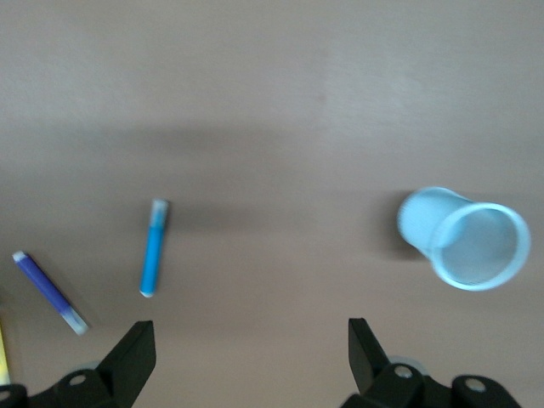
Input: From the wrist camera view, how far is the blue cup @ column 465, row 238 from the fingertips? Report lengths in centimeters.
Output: 32.6 cm.
